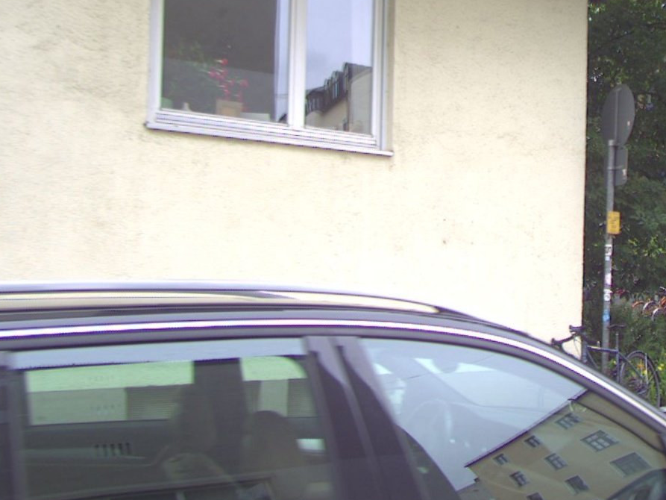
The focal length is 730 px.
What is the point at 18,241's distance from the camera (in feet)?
16.2

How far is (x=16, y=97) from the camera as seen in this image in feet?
16.3

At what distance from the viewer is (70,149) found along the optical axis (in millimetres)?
5054

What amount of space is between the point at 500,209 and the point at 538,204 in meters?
0.42

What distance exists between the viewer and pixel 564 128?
6624 millimetres

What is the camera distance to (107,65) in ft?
16.9

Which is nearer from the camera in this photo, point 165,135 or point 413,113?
point 165,135

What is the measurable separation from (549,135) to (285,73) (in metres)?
2.49

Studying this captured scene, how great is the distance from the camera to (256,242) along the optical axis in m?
5.54

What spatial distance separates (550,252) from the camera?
6.55m

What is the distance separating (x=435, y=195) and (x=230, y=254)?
1772 mm

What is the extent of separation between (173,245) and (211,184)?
0.49 meters

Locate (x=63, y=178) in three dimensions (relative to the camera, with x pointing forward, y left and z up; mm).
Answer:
(5049, 1716, 439)

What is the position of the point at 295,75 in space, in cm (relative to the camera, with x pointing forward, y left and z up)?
(580, 27, 130)

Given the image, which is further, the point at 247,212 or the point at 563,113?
the point at 563,113

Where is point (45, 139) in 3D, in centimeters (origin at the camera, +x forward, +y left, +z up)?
(503, 181, 68)

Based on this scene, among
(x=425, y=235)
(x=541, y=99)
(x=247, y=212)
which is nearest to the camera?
(x=247, y=212)

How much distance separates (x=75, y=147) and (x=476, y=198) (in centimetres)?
314

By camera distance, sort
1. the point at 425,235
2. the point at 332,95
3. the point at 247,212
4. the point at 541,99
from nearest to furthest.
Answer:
the point at 247,212, the point at 425,235, the point at 541,99, the point at 332,95

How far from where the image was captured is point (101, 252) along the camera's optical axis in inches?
202

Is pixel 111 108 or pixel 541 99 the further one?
pixel 541 99

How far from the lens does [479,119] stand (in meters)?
6.26

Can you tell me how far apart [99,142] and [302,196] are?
1.44 m
